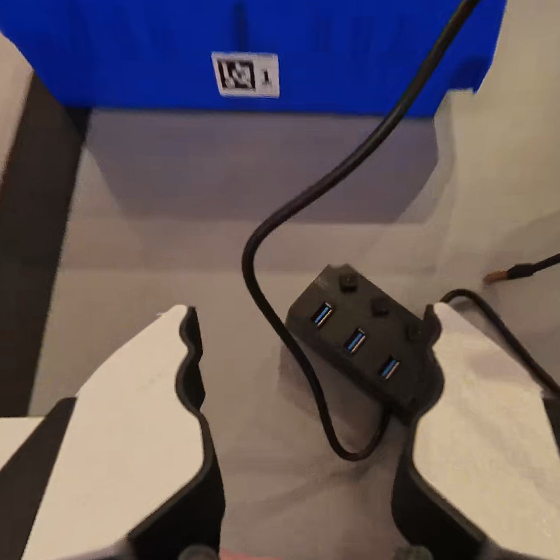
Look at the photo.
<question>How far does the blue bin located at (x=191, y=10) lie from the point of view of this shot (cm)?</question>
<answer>approximately 24.6 cm</answer>
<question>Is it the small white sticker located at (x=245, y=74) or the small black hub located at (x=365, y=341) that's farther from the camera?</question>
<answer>the small white sticker</answer>
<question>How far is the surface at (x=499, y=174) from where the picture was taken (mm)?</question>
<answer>approximately 289 mm</answer>
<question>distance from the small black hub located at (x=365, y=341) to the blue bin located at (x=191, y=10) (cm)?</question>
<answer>approximately 20.0 cm</answer>
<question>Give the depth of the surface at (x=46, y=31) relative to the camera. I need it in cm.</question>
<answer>approximately 26.4 cm</answer>
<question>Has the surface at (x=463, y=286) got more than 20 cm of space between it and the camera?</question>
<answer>yes</answer>
